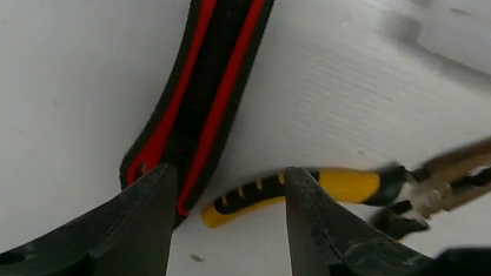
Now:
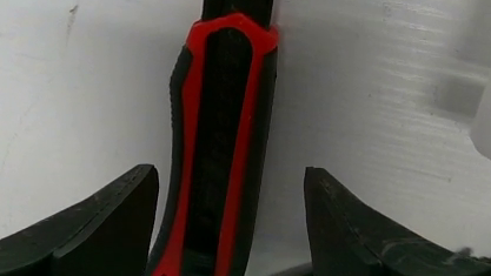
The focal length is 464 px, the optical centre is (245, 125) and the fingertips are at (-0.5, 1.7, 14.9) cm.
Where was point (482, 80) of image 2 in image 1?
[423, 18]
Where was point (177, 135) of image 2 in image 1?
[191, 24]
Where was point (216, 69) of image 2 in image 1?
out of view
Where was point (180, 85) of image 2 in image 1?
out of view
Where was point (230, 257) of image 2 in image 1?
[207, 154]
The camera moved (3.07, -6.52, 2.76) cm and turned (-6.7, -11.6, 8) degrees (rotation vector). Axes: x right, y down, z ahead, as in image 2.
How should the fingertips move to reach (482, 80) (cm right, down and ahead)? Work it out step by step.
Match in image 1: (423, 18)
Lens distortion: small
Without the rotation = (423, 18) rotated by (6.7, 11.6, -8) degrees = (527, -91)
Parallax in y = -91 - 80 = -171 px
Pixels from centre = -91 - 125 = -216 px
Depth = (focal length · move down - pixels from centre · move ahead) / parallax = (464 · (-6.52) - (-216) · 2.76) / (-171) = (-3025.28 - (-596.16)) / (-171) = -2429.12 / (-171) = 14.2 cm
Right of the camera = (x - centre x) · depth / focal length = (482 - 245) · 14.2 / 464 = 7.3 cm
Down from the camera = (y - centre y) · depth / focal length = (80 - 125) · 14.2 / 464 = -1.4 cm
Offset = (right, down, depth) - fingertips = (7.3, -1.4, 14.2) - (-0.5, 1.7, 14.9) = (7.8, -3.1, -0.7) cm
Is that point where the fingertips would close? no
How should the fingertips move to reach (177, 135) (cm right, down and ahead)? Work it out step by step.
Match in image 1: (191, 24)
Lens distortion: small
Without the rotation = (191, 24) rotated by (6.7, 11.6, -8) degrees = (267, -32)
Parallax in y = -32 - 135 = -167 px
Pixels from centre = -32 - 125 = -157 px
Depth = (focal length · move down - pixels from centre · move ahead) / parallax = (464 · (-6.52) - (-157) · 2.76) / (-167) = (-3025.28 - (-433.32)) / (-167) = -2591.96 / (-167) = 15.5 cm
Right of the camera = (x - centre x) · depth / focal length = (177 - 245) · 15.5 / 464 = -2.3 cm
Down from the camera = (y - centre y) · depth / focal length = (135 - 125) · 15.5 / 464 = 0.3 cm
Offset = (right, down, depth) - fingertips = (-2.3, 0.3, 15.5) - (-0.5, 1.7, 14.9) = (-1.8, -1.4, 0.6) cm
Is that point where the fingertips would close? maybe
